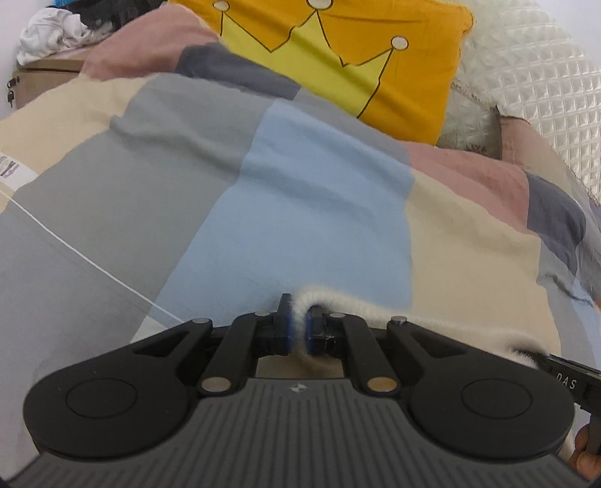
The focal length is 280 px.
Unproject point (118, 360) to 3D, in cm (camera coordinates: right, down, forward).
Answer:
(-5.1, 3.5, 6.3)

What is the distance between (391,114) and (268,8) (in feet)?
0.774

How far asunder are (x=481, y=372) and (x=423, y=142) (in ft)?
1.180

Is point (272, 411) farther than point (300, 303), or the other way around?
point (300, 303)

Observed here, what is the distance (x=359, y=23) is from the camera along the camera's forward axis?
30.5 centimetres

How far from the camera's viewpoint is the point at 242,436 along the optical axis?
0.147 feet

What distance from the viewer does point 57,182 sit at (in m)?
0.143

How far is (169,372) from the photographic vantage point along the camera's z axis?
6.2cm

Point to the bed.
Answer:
[301, 207]

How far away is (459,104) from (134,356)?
597 millimetres

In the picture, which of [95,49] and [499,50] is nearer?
[95,49]

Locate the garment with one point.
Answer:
[432, 323]

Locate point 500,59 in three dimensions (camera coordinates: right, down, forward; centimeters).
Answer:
(40.3, -35.3, 35.9)

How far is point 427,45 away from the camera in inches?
12.18

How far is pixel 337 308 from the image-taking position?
5.38 inches

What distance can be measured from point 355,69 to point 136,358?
376 millimetres

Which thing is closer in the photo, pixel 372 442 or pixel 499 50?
pixel 372 442

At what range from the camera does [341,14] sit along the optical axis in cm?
30.2

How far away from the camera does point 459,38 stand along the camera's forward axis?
30.7 cm
